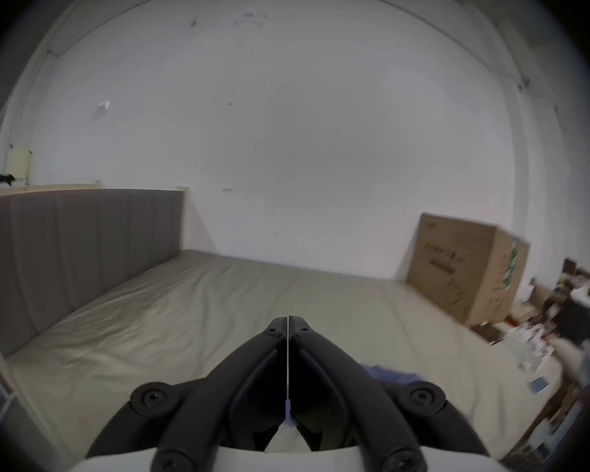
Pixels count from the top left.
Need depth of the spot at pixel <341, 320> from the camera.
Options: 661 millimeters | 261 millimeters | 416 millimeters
661 millimeters
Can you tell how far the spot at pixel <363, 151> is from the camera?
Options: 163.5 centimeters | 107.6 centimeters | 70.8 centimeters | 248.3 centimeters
107.6 centimeters
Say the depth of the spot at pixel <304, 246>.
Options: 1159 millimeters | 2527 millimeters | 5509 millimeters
1159 millimeters
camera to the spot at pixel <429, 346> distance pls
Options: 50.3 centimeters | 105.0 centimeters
50.3 centimeters
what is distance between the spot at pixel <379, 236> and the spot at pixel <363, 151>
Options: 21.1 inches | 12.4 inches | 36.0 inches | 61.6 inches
21.1 inches
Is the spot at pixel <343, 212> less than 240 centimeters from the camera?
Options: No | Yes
Yes
